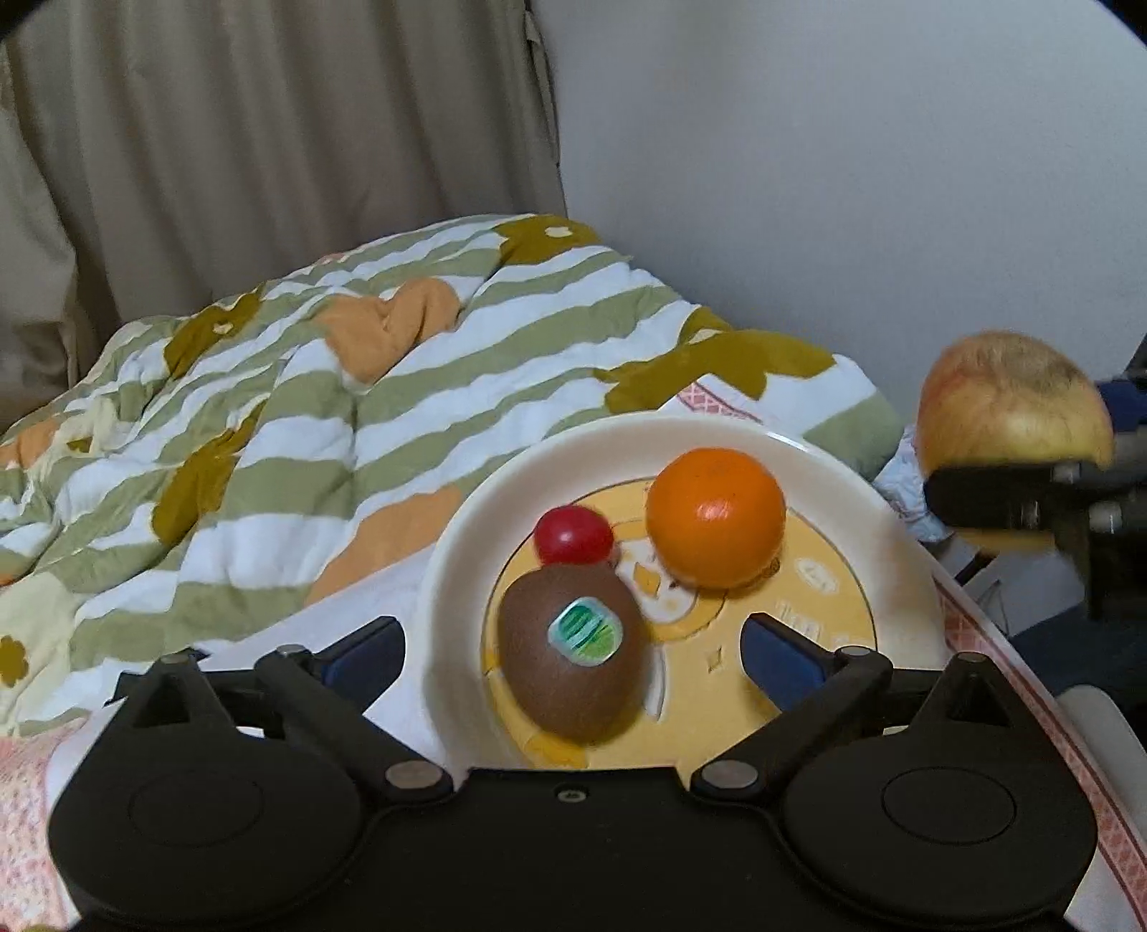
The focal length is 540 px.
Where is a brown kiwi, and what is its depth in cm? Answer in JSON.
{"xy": [583, 700], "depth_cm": 16.2}
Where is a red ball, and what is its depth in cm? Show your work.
Pixel: (571, 532)
Opposite edges: (533, 535), (612, 533)
Span in the image = √((612 − 533)² + (535 − 533)²) = 79 px
Actual span ≈ 3.2 cm
Depth = focal length × actual span ÷ span in the image = 540 × 3.2 ÷ 79 = 21.9 cm
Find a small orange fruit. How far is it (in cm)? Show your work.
Pixel: (715, 506)
Opposite edges: (715, 448), (715, 588)
Span in the image = 588 − 448 = 140 px
Actual span ≈ 5.6 cm
Depth = focal length × actual span ÷ span in the image = 540 × 5.6 ÷ 140 = 21.6 cm
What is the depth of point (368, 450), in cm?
58.9
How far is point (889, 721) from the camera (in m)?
0.09
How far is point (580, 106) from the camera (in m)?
0.89
